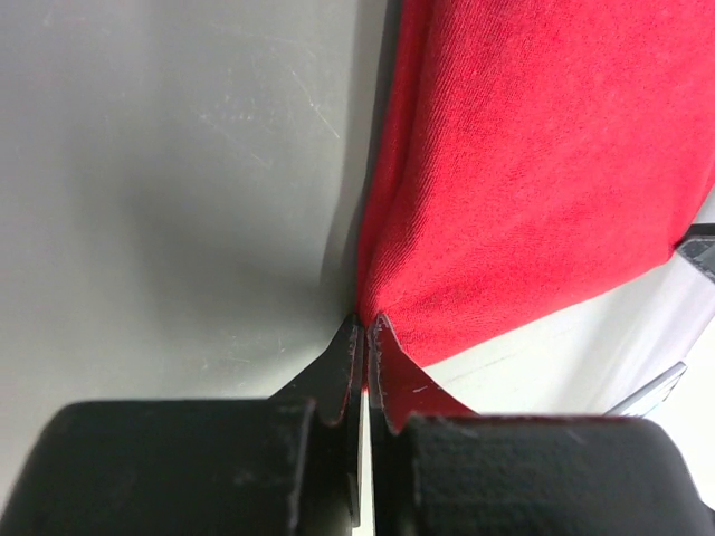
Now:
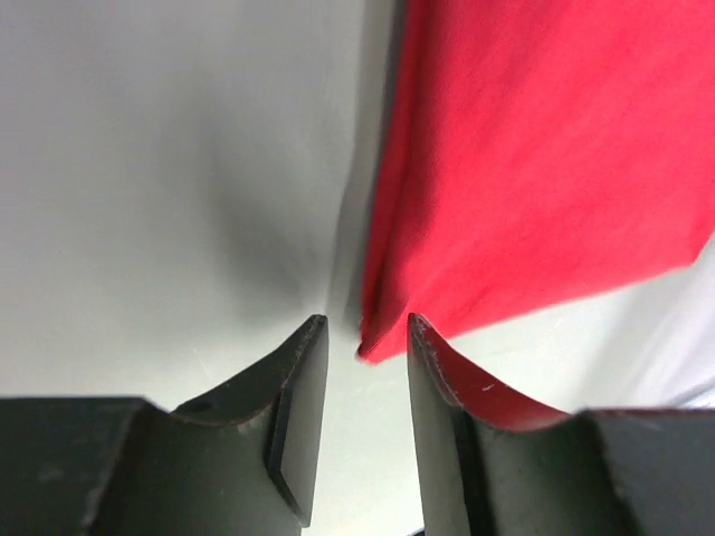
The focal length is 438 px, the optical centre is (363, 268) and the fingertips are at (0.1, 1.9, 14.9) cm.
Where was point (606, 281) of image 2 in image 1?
[594, 286]
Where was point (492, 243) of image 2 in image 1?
[485, 257]
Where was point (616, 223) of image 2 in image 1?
[605, 229]
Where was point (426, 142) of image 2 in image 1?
[420, 152]
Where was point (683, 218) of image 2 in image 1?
[664, 218]
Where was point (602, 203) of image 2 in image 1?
[594, 210]
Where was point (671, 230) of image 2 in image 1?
[654, 231]
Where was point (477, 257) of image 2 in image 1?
[470, 271]
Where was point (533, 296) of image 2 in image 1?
[529, 306]
